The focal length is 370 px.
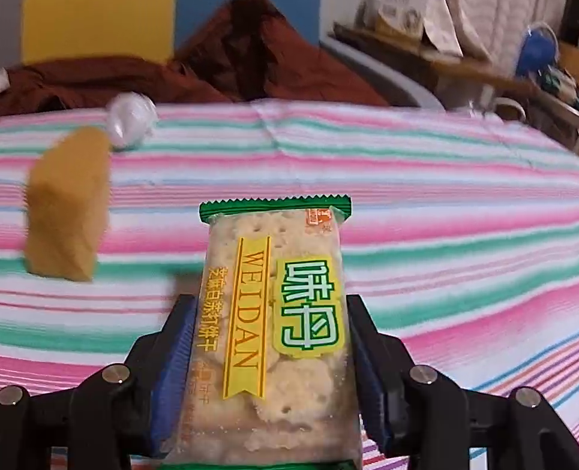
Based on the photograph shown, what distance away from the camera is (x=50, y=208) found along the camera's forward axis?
13.2 centimetres

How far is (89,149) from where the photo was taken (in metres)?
0.160

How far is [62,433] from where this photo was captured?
62 millimetres

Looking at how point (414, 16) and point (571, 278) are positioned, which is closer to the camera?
point (571, 278)

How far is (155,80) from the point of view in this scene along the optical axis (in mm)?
465

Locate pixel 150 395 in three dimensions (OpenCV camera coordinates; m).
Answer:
(-0.031, 0.037, 0.074)

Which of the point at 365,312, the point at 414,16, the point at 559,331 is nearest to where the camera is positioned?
the point at 365,312

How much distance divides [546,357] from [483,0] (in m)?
1.399

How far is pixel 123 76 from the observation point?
679 mm

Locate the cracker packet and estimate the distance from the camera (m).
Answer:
(273,327), 0.105 m

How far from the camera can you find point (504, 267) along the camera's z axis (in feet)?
0.735

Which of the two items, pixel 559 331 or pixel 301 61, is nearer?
pixel 559 331

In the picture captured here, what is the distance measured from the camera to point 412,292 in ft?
0.647

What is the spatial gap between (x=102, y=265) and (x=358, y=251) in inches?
5.72

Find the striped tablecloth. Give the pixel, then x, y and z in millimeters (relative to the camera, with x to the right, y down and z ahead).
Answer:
(456, 219), at (129, -10, 263)

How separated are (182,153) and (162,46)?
24.51 inches

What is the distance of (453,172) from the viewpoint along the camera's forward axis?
328 mm

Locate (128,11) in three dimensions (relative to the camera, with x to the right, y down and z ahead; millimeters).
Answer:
(-360, -503, 661)
